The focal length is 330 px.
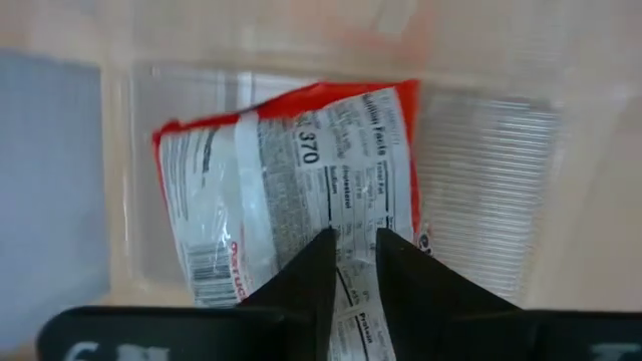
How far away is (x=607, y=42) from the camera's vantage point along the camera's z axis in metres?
0.134

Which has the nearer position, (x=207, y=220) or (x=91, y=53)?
(x=207, y=220)

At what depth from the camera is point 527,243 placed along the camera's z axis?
0.156m

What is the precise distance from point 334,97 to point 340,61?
33 mm

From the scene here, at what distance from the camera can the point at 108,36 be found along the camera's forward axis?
158mm

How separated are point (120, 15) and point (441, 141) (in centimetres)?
16.5

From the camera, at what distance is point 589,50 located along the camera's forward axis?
13.5 cm

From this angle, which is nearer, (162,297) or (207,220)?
(207,220)

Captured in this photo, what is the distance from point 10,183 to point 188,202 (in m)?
0.146

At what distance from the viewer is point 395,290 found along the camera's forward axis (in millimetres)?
82

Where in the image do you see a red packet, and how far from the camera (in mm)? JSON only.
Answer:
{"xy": [291, 191], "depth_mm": 113}

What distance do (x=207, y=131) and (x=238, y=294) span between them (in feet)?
0.198

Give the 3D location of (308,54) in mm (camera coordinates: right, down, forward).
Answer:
(-7, -59, 149)

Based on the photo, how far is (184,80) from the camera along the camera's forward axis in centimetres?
15.9

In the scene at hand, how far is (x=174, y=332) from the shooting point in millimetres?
36

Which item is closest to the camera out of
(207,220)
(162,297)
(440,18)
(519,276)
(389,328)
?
(389,328)

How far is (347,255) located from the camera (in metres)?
0.113

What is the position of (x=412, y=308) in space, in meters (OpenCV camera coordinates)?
(0.020, 0.027, 0.071)
